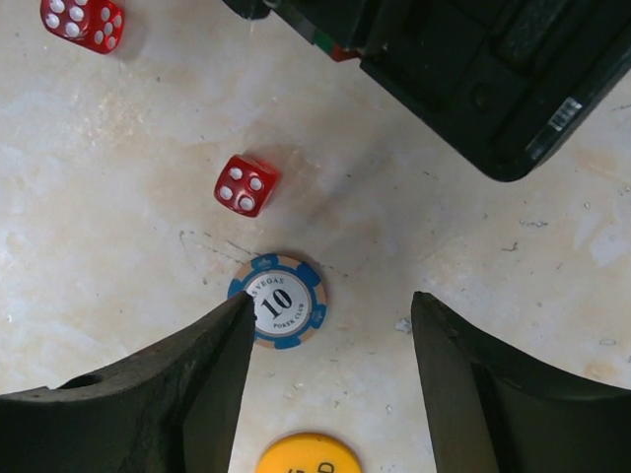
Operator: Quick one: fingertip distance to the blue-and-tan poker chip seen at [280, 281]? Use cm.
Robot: about 3.0 cm
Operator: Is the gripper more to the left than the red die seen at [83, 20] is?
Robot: no
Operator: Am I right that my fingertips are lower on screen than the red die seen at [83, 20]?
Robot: yes
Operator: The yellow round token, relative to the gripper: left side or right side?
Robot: left
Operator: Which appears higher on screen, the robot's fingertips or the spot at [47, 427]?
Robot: the robot's fingertips
